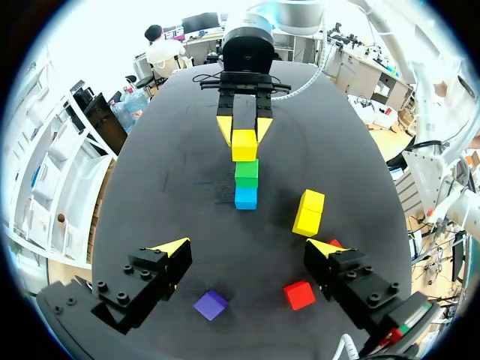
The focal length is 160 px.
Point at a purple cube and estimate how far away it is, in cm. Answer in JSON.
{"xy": [212, 304], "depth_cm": 15.0}
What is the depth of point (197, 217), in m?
0.237
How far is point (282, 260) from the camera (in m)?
0.202
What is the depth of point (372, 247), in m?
0.195
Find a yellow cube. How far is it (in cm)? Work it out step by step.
Position in the image: (244, 139)
Opposite edges: (232, 145), (256, 145)
Apparent size = 256 - 232 = 24 px
Real size: about 3.0 cm
Depth = focal length * real size / apparent size = 160 * 3.0 / 24 = 20.0 cm
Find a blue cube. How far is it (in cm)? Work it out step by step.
Position in the image: (245, 195)
Opposite edges: (235, 198), (256, 198)
Apparent size = 256 - 235 = 21 px
Real size: about 3.0 cm
Depth = focal length * real size / apparent size = 160 * 3.0 / 21 = 22.9 cm
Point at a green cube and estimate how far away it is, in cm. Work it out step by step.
Position in the image: (247, 169)
Opposite edges: (246, 162), (246, 187)
Apparent size = 187 - 162 = 25 px
Real size: about 3.5 cm
Depth = focal length * real size / apparent size = 160 * 3.5 / 25 = 22.4 cm
